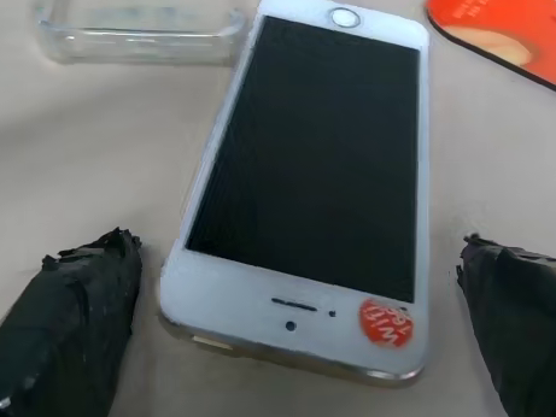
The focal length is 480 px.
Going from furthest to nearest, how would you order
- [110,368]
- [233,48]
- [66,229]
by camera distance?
1. [233,48]
2. [66,229]
3. [110,368]

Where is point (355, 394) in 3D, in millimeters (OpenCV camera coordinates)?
(15, 37, 93)

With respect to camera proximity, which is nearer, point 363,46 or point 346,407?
point 346,407

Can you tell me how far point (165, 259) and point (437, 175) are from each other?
0.232 feet

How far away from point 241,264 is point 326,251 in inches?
0.72

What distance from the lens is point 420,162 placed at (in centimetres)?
12.0

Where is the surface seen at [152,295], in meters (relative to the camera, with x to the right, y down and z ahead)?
(-0.026, 0.018, 0.098)

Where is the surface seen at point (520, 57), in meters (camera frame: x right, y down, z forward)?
(0.074, -0.046, 0.150)

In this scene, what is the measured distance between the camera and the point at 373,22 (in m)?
0.14

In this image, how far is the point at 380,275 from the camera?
0.10 m

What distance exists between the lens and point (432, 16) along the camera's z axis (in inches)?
6.16

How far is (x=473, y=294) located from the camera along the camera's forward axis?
0.10 metres

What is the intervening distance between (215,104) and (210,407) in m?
0.07

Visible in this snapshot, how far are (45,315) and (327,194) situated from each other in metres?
0.07

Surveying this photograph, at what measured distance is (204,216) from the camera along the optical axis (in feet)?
0.33

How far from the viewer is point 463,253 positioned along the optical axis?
10.6 centimetres

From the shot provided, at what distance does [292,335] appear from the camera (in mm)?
91

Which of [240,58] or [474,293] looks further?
[240,58]

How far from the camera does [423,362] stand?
0.09 meters

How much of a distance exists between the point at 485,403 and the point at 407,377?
0.02 metres

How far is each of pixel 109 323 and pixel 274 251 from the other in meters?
0.04

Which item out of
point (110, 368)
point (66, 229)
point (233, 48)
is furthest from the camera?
point (233, 48)

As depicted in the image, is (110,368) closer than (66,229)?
Yes
